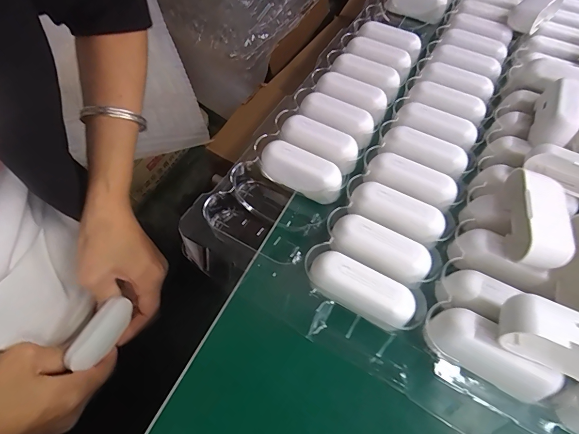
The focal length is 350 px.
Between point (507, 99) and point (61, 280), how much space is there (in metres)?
0.418

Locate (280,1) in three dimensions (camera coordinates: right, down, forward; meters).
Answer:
(-0.022, -0.534, 0.822)

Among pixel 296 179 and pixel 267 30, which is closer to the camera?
pixel 296 179

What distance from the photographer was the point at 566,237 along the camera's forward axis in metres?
0.197

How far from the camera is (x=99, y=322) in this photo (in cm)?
29.8

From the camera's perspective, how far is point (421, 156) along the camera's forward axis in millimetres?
251

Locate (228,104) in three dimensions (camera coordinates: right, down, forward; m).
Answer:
(-0.176, -0.322, 0.965)

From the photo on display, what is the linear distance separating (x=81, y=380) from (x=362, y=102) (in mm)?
314

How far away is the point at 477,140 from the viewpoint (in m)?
0.265

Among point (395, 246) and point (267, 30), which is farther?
point (267, 30)

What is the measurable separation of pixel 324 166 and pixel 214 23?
748 mm

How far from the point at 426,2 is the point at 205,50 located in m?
0.663

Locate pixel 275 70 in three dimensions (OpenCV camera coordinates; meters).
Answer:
(-0.041, -0.435, 0.996)

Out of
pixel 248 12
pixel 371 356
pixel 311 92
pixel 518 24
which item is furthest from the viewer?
pixel 248 12

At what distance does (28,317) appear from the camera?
27.9 cm

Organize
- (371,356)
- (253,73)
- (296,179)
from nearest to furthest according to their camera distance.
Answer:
1. (371,356)
2. (296,179)
3. (253,73)

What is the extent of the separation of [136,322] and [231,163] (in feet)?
1.347

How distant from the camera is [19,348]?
0.254m

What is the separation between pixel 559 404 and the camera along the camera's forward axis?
0.618ft

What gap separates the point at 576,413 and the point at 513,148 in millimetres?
169

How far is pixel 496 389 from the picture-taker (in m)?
0.199

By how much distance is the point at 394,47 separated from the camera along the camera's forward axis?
0.312 m

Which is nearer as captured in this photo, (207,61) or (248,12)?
(248,12)
